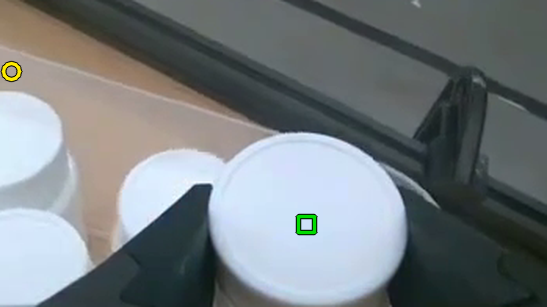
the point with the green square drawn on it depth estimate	9.3 centimetres
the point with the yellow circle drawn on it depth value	24.8 centimetres
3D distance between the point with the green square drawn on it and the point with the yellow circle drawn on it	21.4 centimetres
